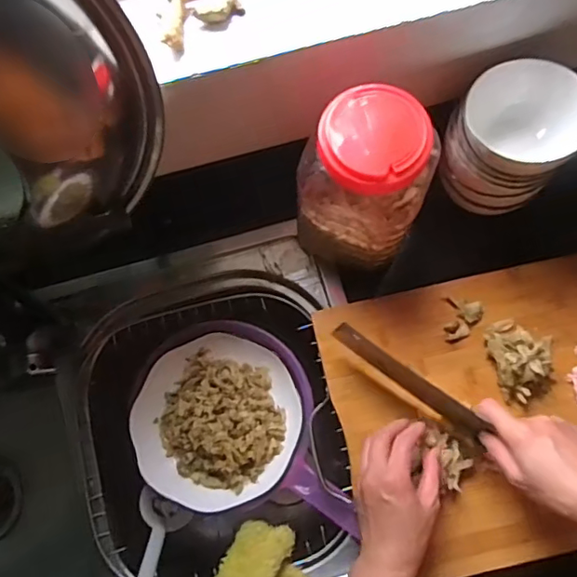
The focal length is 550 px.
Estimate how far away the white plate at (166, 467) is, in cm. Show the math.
Edges: (214, 333), (214, 513)
Physical size ~ 20.0 cm
Apparent size = 513 - 333 = 180 px
Distance from the camera = focal length * physical size / apparent size = 550 * 20.0 / 180 = 61.1 cm
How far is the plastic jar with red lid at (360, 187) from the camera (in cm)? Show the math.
Edges: (368, 84), (368, 269)
Physical size ~ 18.1 cm
Apparent size = 269 - 84 = 185 px
Distance from the camera = focal length * physical size / apparent size = 550 * 18.1 / 185 = 53.8 cm
